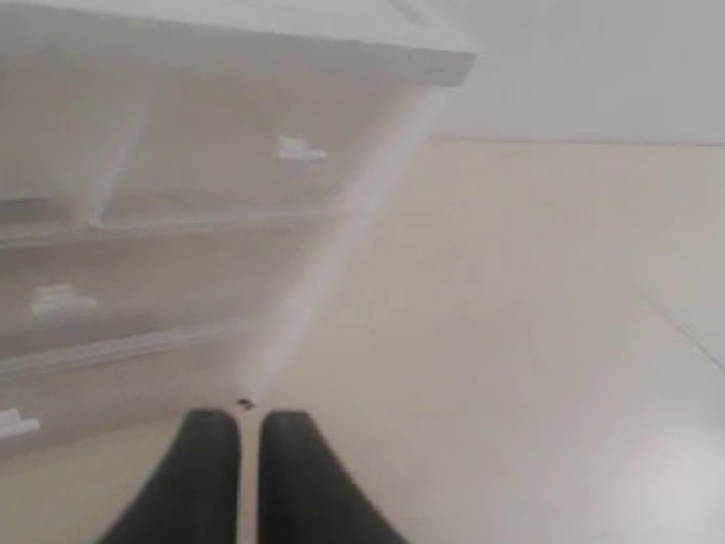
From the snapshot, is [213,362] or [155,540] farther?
[213,362]

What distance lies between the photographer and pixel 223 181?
391 millimetres

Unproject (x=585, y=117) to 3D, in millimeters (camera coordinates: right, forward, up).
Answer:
(213, 980, 149)

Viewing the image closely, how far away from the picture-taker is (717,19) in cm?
98.9

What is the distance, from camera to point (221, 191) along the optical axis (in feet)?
1.293

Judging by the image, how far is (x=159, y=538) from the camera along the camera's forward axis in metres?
0.085

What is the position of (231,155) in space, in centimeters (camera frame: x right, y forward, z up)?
(-5.1, 38.4, 4.6)

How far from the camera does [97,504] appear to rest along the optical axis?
0.430 m

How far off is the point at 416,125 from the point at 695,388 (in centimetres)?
36.4

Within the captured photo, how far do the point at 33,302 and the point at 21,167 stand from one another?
0.067 meters

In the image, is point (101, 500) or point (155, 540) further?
point (101, 500)

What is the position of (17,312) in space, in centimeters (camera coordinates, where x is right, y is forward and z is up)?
(-13.0, 36.4, -1.5)

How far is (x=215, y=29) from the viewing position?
1.048 ft

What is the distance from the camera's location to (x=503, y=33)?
0.817 m

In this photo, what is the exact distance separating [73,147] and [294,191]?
0.396ft

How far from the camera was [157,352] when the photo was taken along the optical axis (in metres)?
0.440

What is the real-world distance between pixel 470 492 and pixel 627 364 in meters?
0.210

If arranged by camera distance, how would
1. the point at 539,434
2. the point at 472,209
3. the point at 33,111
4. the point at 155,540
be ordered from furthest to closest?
the point at 472,209, the point at 539,434, the point at 33,111, the point at 155,540

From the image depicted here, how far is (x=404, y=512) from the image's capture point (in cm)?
50.4

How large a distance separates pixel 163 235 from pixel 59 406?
0.315 feet

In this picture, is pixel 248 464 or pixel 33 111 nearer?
pixel 248 464

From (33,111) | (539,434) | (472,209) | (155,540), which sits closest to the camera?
(155,540)

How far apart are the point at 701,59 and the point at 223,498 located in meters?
1.022
